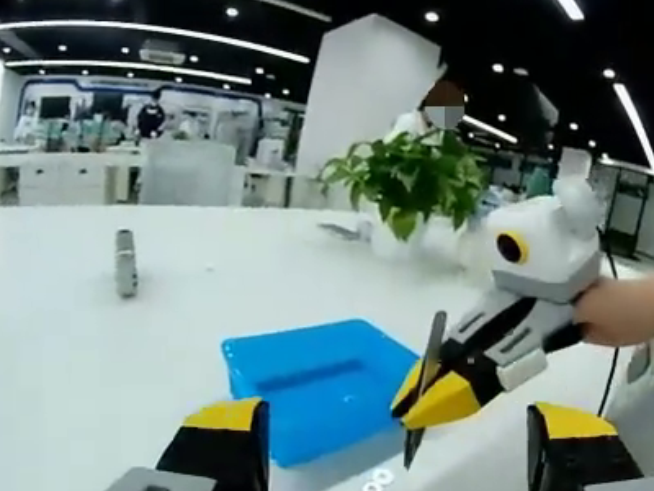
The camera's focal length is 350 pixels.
Pixel (236, 58) or pixel (192, 166): which one is farther away from the camera? Answer in JSON.
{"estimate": "pixel (236, 58)"}
Camera-to-pixel (586, 292) range? [inches] Answer in JSON.
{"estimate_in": 7.3}
If I'm looking through this camera, how far away is pixel (357, 393)? [inches] Answer in JSON.
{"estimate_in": 12.9}
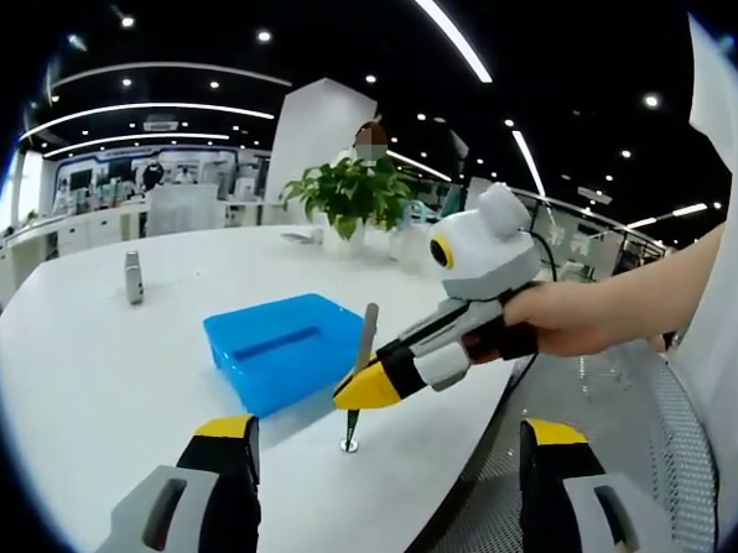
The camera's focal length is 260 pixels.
Pixel (590, 204) or pixel (307, 108): which one is farther away from the camera? Answer in JSON.
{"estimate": "pixel (590, 204)"}
Camera-to-pixel (303, 366) range? [inches] Answer in JSON.
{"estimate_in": 8.8}
If I'm looking through this camera, how far away is pixel (412, 474)? [inches] Answer in JSON.
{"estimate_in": 6.6}
